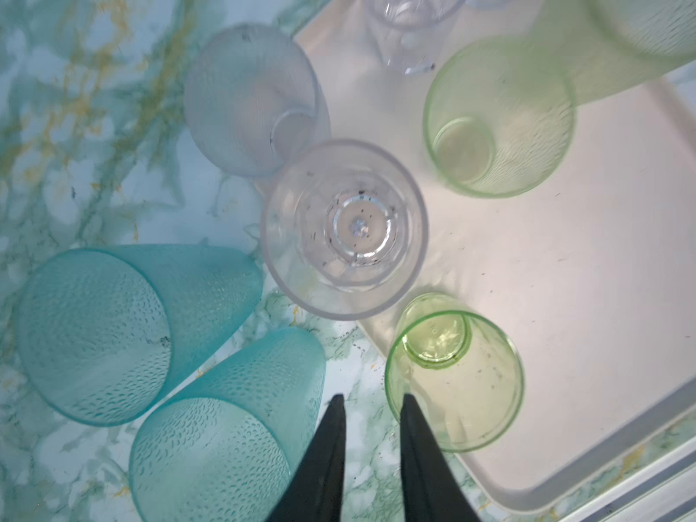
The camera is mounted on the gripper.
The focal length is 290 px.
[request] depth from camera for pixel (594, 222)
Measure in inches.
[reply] The depth is 8.0 inches.
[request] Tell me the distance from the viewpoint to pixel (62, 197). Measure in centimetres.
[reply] Roughly 27.4 centimetres.
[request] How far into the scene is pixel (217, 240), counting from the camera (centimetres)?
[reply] Looks like 25.7 centimetres.
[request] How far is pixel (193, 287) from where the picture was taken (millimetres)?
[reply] 163 millimetres, roughly.
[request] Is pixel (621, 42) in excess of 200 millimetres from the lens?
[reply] no
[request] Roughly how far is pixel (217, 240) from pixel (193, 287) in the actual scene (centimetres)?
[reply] 10.3 centimetres
